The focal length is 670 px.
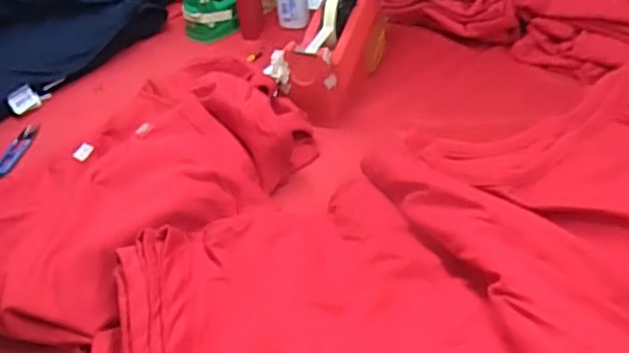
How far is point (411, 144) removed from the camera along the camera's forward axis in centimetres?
65.5

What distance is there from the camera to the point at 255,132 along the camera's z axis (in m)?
0.686

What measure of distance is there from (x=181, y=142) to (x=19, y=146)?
9.35 inches

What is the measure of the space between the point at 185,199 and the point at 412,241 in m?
0.216

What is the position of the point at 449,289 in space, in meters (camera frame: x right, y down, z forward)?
(0.109, 0.092, 0.552)

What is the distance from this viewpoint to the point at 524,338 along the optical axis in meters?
0.494

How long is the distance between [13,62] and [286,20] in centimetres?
37.9

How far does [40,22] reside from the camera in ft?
2.989

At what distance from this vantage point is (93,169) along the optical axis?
0.690 meters

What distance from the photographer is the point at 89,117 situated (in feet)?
2.623

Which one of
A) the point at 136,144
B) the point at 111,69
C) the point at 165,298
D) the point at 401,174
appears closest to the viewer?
the point at 165,298

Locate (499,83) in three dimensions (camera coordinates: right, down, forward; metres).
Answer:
(0.221, -0.111, 0.820)

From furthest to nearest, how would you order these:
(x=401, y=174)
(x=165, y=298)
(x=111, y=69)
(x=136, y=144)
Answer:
1. (x=111, y=69)
2. (x=136, y=144)
3. (x=401, y=174)
4. (x=165, y=298)

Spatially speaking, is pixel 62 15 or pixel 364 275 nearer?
pixel 364 275

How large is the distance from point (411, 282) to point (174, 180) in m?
0.250

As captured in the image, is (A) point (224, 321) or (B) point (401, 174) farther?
(B) point (401, 174)

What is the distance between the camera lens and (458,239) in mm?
555

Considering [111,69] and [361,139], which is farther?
[111,69]

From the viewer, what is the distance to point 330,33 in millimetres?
784

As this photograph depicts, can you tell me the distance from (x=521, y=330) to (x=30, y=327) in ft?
1.280

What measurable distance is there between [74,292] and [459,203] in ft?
1.101

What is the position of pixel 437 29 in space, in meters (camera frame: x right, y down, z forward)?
(0.168, -0.202, 0.931)

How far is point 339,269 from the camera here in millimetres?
573
